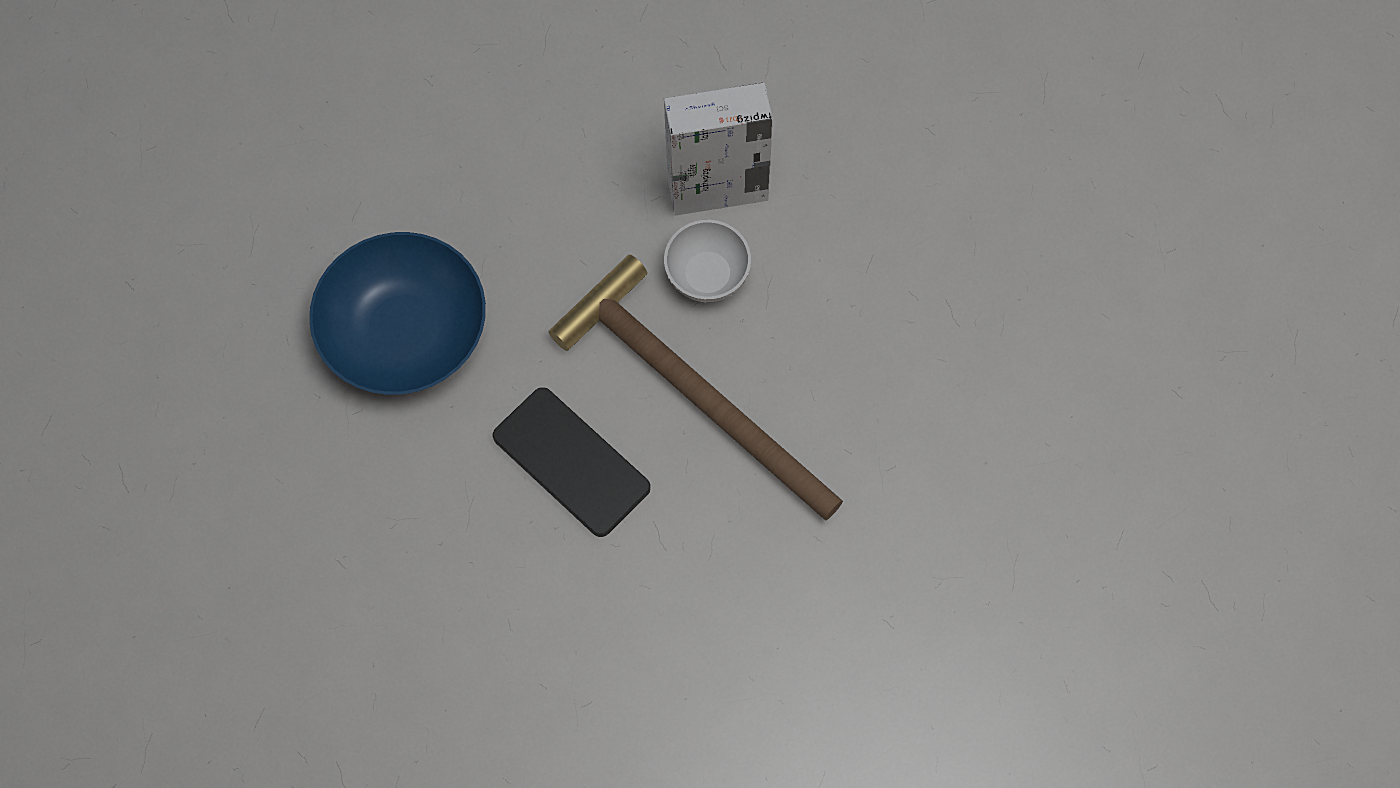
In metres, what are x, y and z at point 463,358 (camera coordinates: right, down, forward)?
(-0.224, -0.034, 1.928)

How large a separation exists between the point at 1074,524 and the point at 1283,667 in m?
0.23

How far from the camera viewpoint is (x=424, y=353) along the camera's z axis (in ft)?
6.44

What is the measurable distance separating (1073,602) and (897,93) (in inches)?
21.65

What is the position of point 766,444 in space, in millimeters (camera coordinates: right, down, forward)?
(62, 47, 1904)

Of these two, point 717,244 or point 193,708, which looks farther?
point 717,244

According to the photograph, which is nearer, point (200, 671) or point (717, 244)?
point (200, 671)

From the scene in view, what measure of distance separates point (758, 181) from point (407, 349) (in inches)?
14.83

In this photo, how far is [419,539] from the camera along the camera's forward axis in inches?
74.83

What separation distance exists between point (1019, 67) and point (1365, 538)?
580mm

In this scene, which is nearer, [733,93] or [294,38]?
[733,93]

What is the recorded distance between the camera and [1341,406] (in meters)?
1.94

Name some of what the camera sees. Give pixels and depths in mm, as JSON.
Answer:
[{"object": "phone", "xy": [571, 461], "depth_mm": 1918}]

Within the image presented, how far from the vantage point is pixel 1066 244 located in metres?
2.00

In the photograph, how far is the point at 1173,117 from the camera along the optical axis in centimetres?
205.0

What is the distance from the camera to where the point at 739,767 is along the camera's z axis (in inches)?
71.80

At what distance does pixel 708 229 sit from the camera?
198.4 centimetres

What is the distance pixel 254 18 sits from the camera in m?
2.10
